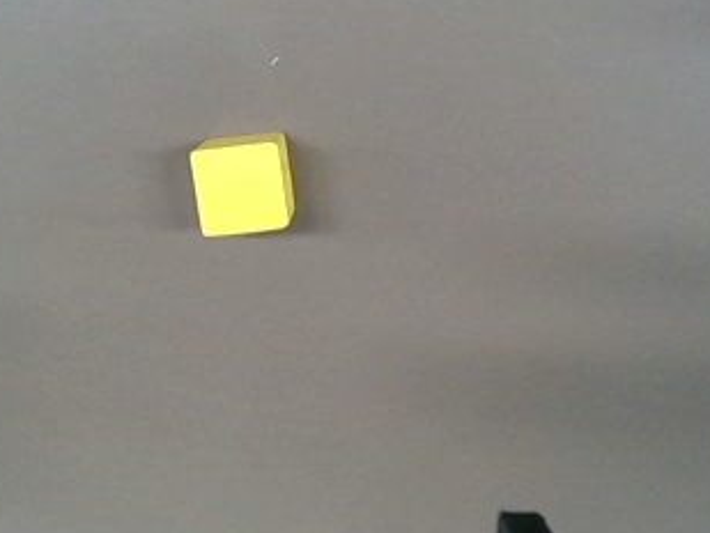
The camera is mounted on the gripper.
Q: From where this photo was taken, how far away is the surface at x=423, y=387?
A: It's roughly 57.4 cm from the lens.
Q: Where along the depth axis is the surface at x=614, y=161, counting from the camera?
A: Maybe 53.4 cm.
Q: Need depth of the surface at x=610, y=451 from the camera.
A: 58.5 cm or so.
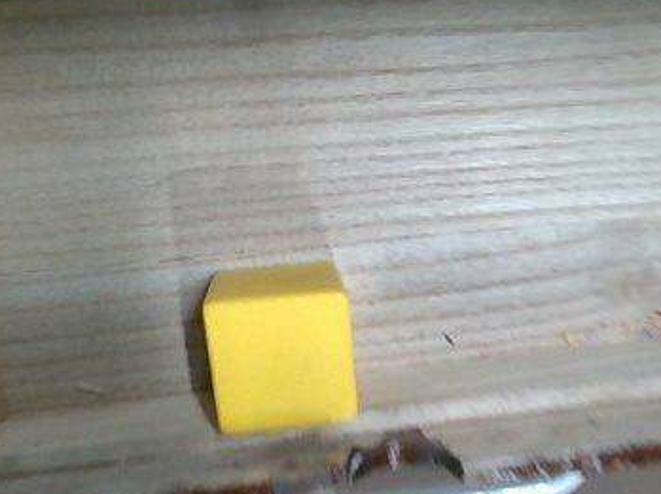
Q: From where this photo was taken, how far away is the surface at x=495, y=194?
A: It's roughly 29.2 cm from the lens.
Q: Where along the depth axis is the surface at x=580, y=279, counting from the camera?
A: Maybe 30.1 cm.
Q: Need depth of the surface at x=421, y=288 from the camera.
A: 29.6 cm or so.
